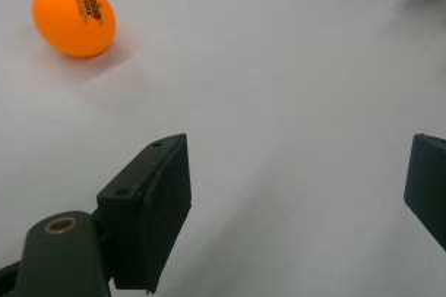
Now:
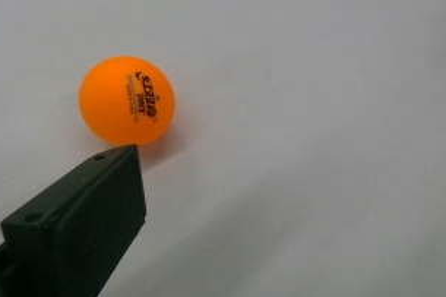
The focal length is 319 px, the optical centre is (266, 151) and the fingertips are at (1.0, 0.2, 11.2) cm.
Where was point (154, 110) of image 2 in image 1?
[99, 14]
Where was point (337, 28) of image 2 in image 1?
out of view
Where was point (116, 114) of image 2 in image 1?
[68, 18]
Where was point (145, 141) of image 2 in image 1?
[95, 45]
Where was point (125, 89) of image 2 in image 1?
out of view
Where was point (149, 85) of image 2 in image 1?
out of view
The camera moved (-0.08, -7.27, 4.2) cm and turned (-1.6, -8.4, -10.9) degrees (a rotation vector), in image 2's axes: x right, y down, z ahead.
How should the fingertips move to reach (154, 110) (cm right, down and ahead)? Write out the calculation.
Same point in image 1: (99, 14)
Lens distortion: small
With the camera's turn undone = (99, 14) rotated by (1.6, 8.4, 10.9) degrees = (180, -12)
Shift in y = -12 − 110 = -122 px
Pixels from centre = -12 − 151 = -163 px
Depth = (focal length × move down − pixels from centre × move ahead) / shift = (319 × (-7.27) − (-163) × 4.2) / (-122) = (-2319.13 − (-684.6)) / (-122) = -1634.53 / (-122) = 13.4 cm
Right of the camera = (x − centre x) × depth / focal length = (154 − 266) × 13.4 / 319 = -4.7 cm
Down from the camera = (y − centre y) × depth / focal length = (110 − 151) × 13.4 / 319 = -1.7 cm
From the fingertips = (right, down, depth) − fingertips = (-4.7, -1.7, 13.4) − (1.0, 0.2, 11.2) = (-5.7, -1.9, 2.2) cm
If I closed now, would that point be between the fingertips? no
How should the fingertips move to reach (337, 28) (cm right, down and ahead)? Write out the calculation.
Same point in image 1: out of view, so can't triangulate
Estimated depth ≈ 22.0 cm
Right of the camera = (x − centre x) × depth / focal length = (337 − 266) × 22.0 / 319 = 4.9 cm
Down from the camera = (y − centre y) × depth / focal length = (28 − 151) × 22.0 / 319 = -8.5 cm
From the fingertips = (right, down, depth) − fingertips = (4.9, -8.5, 22.0) − (1.0, 0.2, 11.2) = (3.9, -8.7, 10.8) cm
If I closed now, would that point be between the fingertips? no
